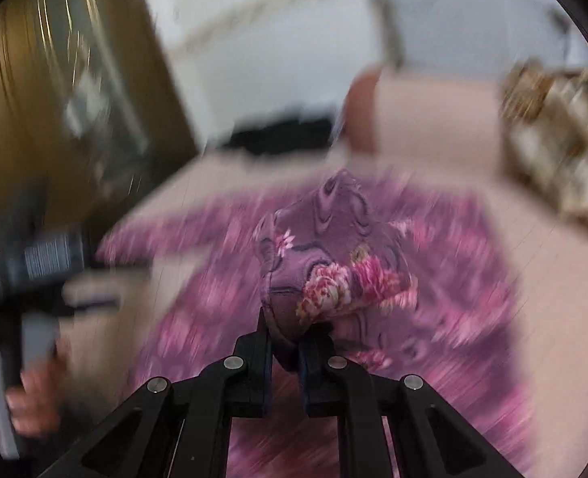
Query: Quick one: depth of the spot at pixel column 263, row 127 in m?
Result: 0.603
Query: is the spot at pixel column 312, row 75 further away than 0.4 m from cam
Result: Yes.
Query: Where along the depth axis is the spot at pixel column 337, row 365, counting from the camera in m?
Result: 0.073
